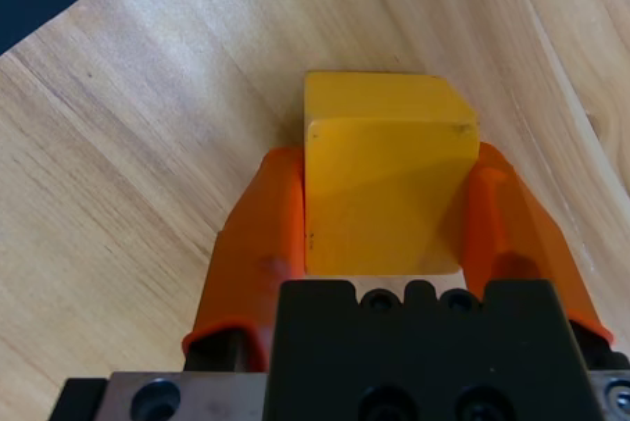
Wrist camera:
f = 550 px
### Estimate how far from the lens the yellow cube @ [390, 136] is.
I'd estimate 12.2 centimeters.

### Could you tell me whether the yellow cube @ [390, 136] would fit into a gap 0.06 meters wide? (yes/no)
yes

